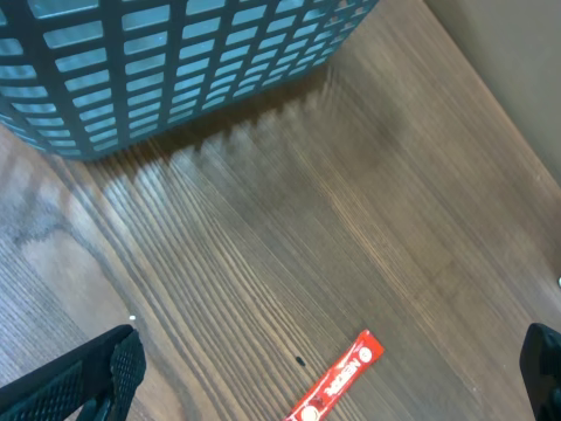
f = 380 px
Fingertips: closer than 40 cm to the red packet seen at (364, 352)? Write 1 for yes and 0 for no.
1

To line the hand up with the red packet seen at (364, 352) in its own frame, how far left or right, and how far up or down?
right by 3.5 cm, down by 25.1 cm

